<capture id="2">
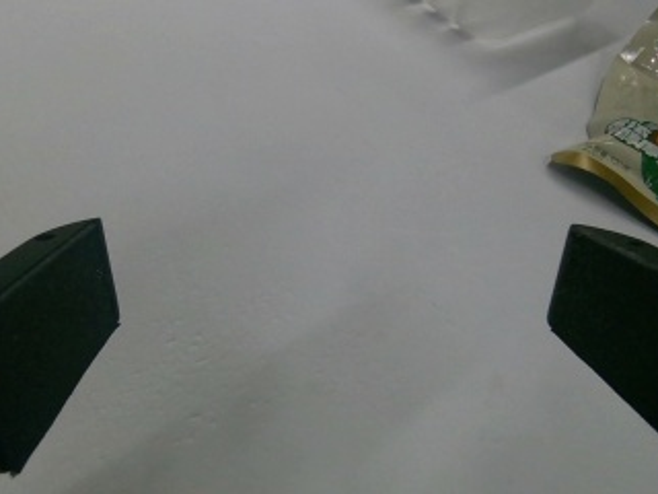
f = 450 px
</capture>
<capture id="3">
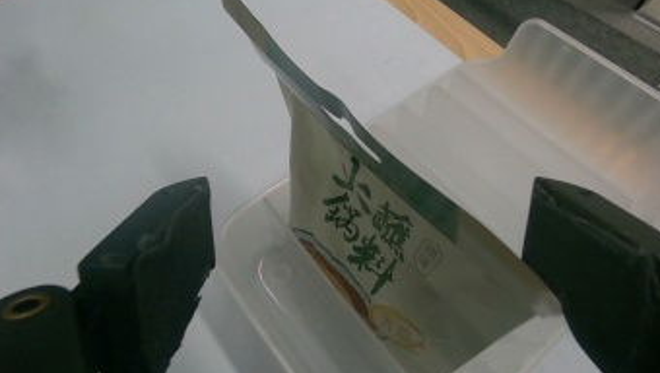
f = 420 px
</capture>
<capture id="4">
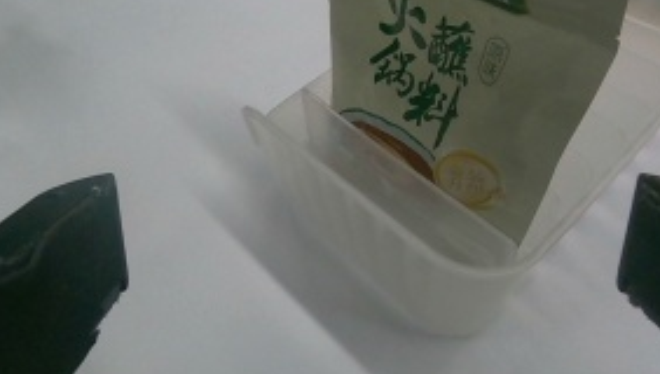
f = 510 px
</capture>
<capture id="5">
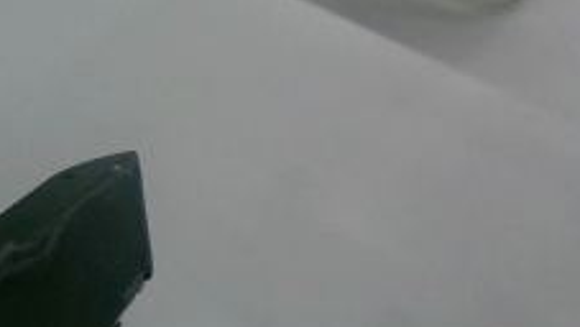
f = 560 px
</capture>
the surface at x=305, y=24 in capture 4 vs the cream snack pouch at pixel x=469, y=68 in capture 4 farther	The surface at x=305, y=24 in capture 4.
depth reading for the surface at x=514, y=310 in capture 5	161mm.
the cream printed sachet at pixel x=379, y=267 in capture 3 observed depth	174mm.
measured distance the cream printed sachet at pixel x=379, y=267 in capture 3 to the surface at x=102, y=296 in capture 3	124mm.
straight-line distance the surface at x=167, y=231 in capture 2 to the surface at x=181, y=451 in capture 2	82mm.
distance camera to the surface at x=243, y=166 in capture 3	308mm.
